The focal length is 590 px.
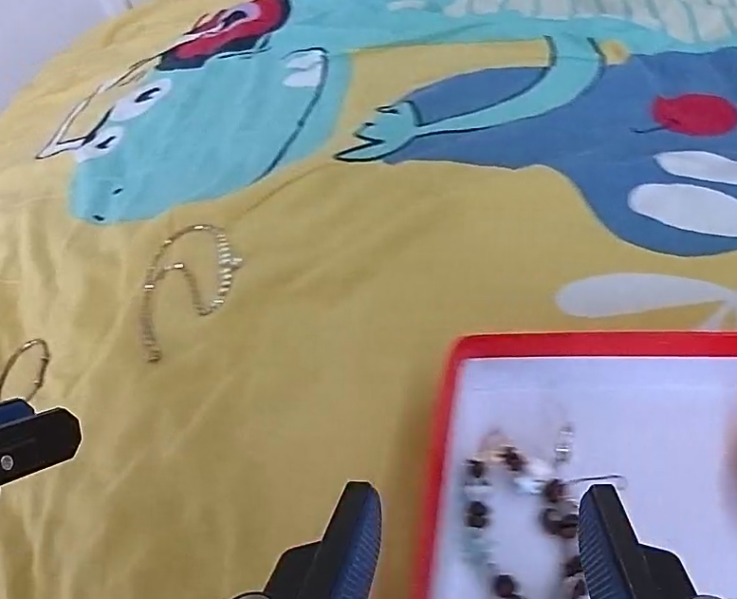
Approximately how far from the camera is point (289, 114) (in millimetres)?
497

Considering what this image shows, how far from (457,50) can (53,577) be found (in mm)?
497

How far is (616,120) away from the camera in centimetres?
36.1

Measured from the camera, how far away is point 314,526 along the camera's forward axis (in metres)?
0.252

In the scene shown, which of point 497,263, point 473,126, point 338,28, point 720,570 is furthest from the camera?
point 338,28

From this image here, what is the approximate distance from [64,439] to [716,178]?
1.140ft

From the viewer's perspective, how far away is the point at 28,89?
99.3 centimetres

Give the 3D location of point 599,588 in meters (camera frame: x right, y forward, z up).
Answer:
(0.038, 0.084, -0.049)

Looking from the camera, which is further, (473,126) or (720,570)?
(473,126)

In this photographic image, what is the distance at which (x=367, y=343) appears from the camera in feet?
1.007

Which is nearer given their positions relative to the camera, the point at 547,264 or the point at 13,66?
the point at 547,264

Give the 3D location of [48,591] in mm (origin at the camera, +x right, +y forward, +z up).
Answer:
(-195, 274, -160)

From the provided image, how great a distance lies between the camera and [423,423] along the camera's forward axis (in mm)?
266

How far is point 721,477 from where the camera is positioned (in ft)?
0.667

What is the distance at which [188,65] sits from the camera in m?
0.666

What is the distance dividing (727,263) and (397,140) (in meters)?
0.241

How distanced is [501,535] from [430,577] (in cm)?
4.3

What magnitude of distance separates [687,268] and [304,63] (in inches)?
17.04

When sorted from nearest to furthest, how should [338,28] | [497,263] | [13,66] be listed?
[497,263] → [338,28] → [13,66]

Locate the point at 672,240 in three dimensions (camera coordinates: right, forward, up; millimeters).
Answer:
(161, 284, 34)

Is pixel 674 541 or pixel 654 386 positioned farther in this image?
pixel 654 386

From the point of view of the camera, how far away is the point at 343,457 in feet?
0.882

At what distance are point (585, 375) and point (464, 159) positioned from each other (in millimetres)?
185
